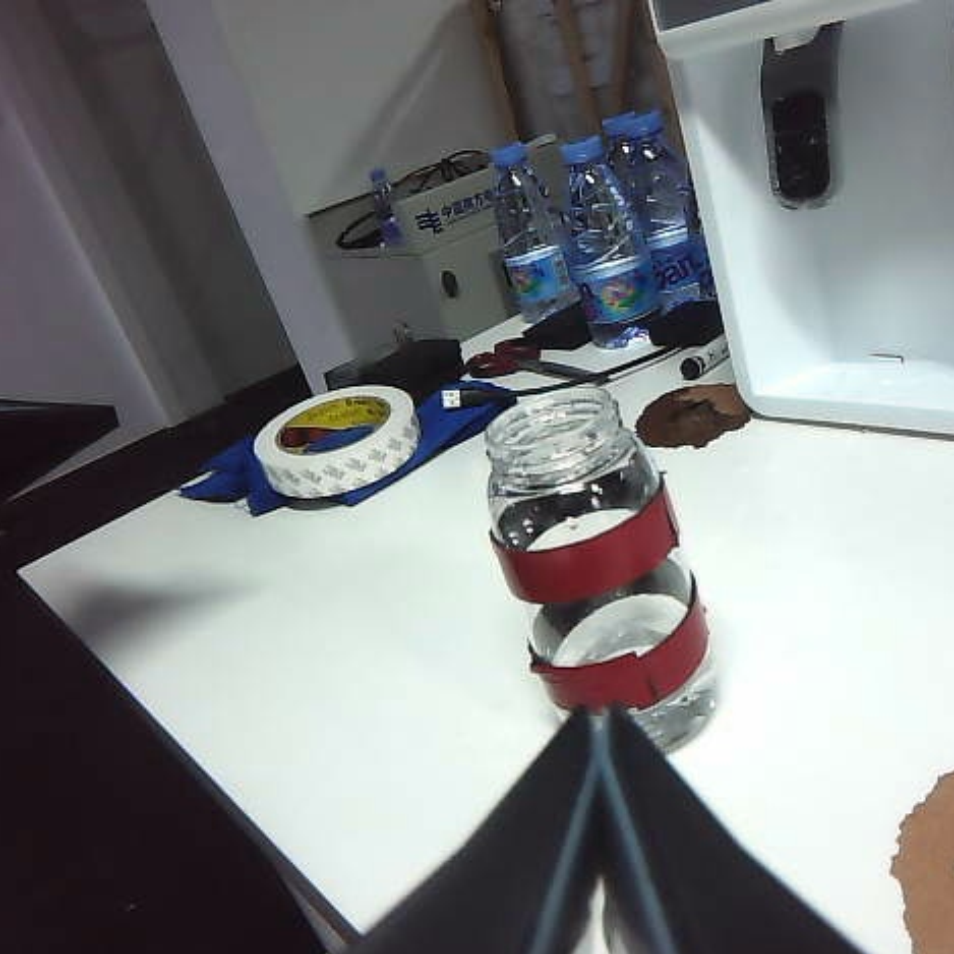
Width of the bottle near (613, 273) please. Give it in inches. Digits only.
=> 2.3
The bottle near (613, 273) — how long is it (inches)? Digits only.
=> 6.3
